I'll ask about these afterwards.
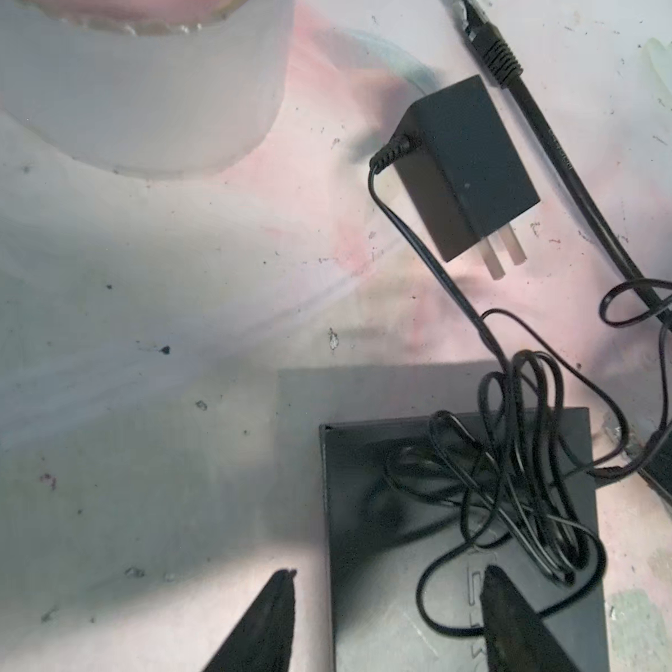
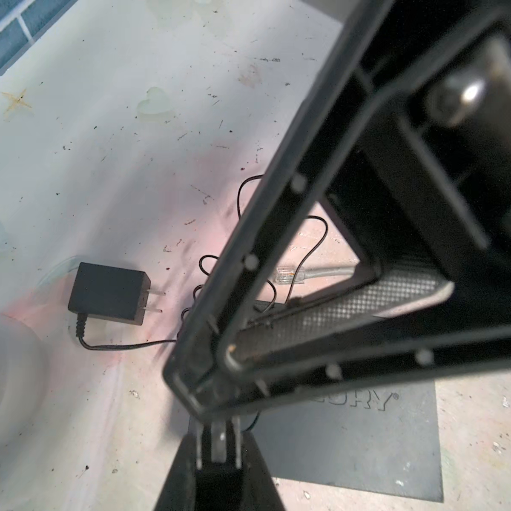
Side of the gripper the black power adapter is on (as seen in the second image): left
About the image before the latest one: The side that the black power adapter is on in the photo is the right.
